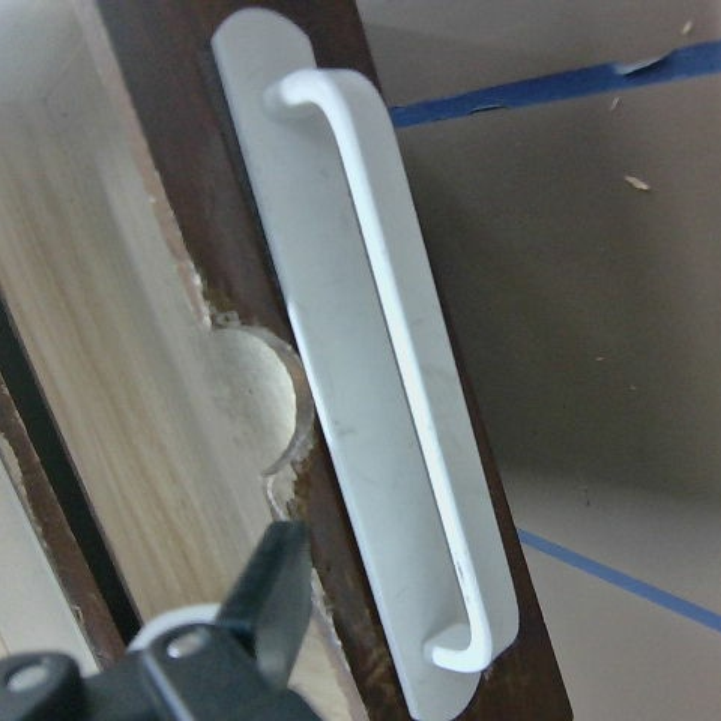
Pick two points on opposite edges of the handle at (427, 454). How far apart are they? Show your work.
Actual span ≈ 15.3 cm
Edge pixels: (314, 69), (489, 662)
Apparent span = √((489 - 314)² + (662 - 69)²) = 618 px
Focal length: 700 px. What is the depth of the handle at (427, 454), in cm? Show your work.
Distance = focal length × actual span / apparent span = 700 × 15.3 / 618 = 17.3 cm
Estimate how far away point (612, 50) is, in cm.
25.1
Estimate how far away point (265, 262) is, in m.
0.176
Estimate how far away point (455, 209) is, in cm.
34.6
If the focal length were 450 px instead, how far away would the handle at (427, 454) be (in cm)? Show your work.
Distance = focal length × actual span / apparent span = 450 × 15.3 / 618 = 11.1 cm
